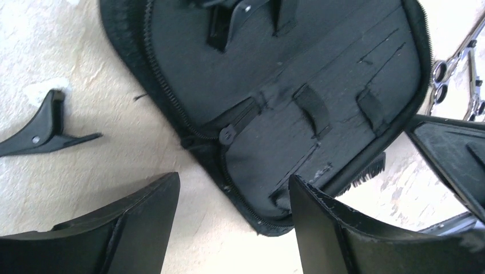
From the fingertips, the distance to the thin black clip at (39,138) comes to 94 millimetres.
